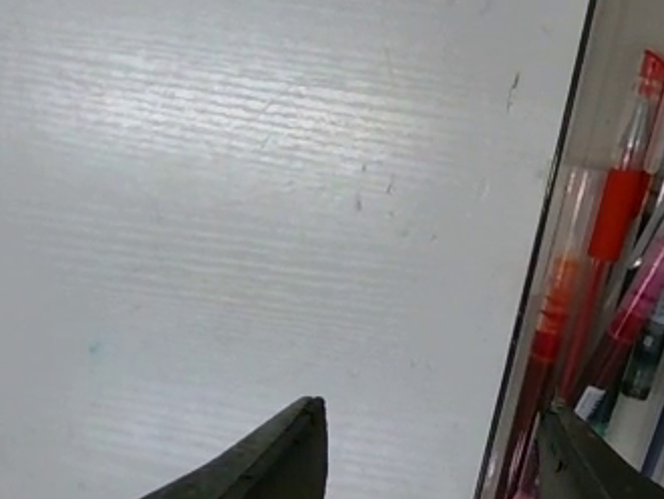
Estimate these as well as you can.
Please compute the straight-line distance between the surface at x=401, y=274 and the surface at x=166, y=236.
Around 8.8 cm.
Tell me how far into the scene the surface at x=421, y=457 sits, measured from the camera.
Around 28.6 cm.
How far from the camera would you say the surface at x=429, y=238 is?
Around 27.2 cm.
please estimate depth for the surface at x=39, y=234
Around 31.5 cm.
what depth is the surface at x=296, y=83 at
Around 27.7 cm.
